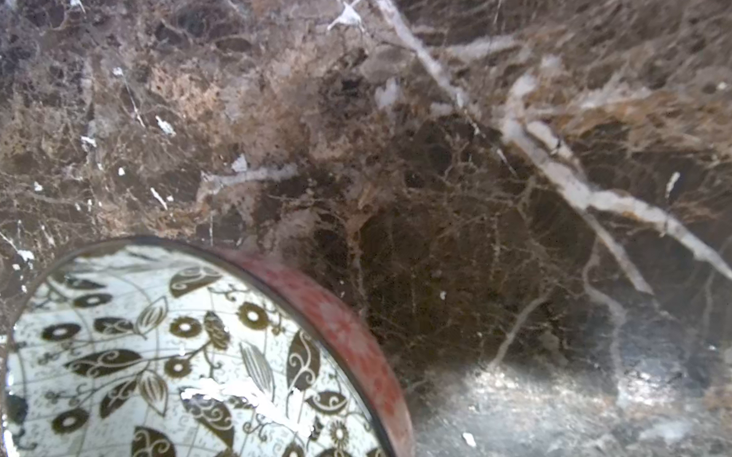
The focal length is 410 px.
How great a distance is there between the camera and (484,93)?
12.3 cm

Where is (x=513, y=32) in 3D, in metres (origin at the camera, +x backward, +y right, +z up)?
(-0.118, 0.043, 0.053)

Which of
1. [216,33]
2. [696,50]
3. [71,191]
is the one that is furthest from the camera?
[71,191]

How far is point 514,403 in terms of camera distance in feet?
0.428

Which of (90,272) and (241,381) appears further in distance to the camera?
(241,381)

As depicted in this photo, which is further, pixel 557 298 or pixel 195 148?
pixel 195 148

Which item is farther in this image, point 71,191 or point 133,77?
point 71,191

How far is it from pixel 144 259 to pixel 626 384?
139mm

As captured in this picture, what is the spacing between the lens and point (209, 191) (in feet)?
0.551

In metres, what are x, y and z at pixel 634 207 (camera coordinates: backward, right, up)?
(-0.110, 0.076, 0.005)

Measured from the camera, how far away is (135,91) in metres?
0.175

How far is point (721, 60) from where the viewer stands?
0.099 meters

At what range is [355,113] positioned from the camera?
0.140 meters

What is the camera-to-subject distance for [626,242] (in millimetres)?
112

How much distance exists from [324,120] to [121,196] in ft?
0.326

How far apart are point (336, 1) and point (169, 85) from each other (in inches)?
2.89

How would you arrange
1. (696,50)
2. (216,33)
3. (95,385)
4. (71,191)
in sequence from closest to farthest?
1. (696,50)
2. (95,385)
3. (216,33)
4. (71,191)

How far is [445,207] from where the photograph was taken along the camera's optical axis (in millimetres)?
132

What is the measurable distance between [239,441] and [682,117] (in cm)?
16.7

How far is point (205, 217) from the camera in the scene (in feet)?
0.559

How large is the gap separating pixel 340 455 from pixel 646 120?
5.16 inches

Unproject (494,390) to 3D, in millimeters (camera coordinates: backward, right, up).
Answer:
(-133, 44, -51)

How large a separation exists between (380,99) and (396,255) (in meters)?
0.048
